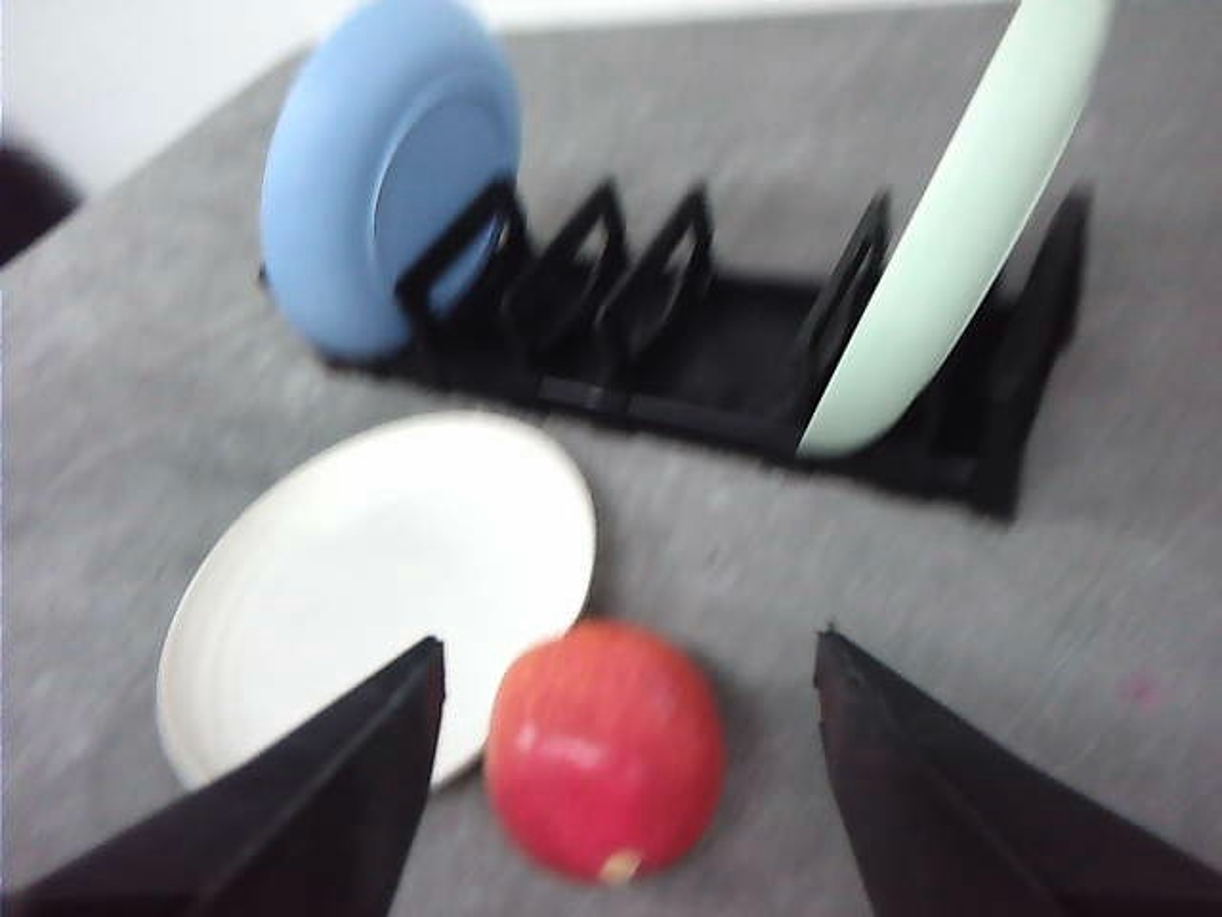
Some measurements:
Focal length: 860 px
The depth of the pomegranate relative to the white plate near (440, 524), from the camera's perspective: closer.
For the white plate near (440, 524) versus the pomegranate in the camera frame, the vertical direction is up.
